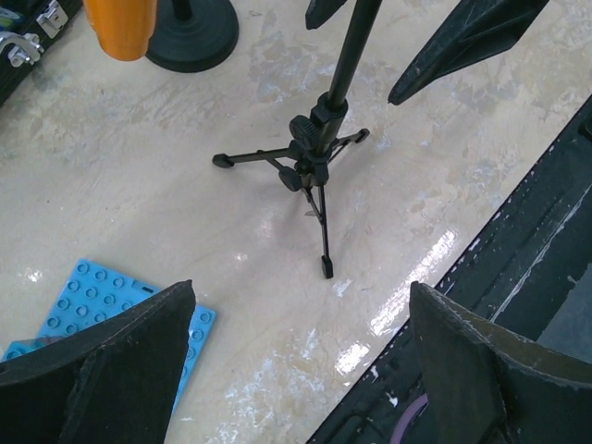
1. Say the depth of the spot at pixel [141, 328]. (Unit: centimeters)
10.5 centimeters
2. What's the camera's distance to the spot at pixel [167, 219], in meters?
0.388 meters
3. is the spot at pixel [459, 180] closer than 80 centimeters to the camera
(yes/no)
yes
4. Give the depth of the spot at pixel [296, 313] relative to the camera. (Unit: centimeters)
37.8 centimeters
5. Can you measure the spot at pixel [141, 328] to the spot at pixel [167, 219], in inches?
11.7 inches
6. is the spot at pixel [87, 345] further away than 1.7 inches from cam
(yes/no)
yes
